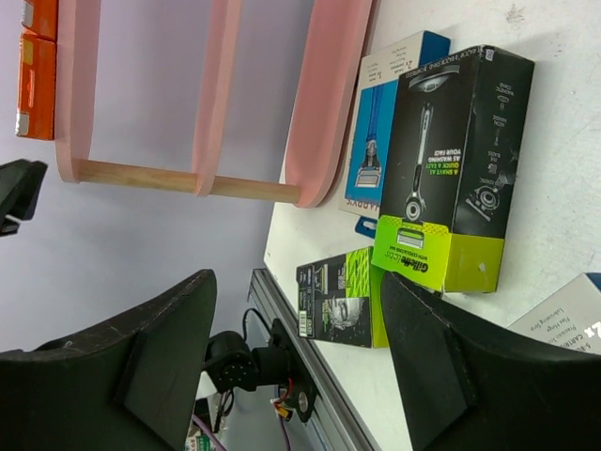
Would a sideways shift to the camera's right take the gripper toward or away from the lowest orange pack located at <38, 52>?
=> away from
A sideways reach starts at the black-and-lime pack located at <460, 113> and ends at the lowest orange pack located at <38, 52>. Which image direction is that, right or left?
=> left
Should someone behind the camera, looking the same way, grab the black-and-lime pack located at <460, 113> with their left or right hand to avoid reaching across their body?
=> right
